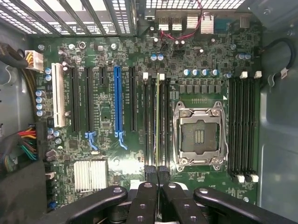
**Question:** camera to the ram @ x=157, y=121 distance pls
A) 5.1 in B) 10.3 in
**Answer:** B)

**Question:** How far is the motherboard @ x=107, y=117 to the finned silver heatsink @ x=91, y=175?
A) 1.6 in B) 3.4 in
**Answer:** B)

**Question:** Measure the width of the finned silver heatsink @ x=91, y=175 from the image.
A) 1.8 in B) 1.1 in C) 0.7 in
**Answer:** A)

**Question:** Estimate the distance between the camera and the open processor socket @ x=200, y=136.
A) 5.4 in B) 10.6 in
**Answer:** B)

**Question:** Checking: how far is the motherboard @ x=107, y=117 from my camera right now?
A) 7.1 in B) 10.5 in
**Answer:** B)

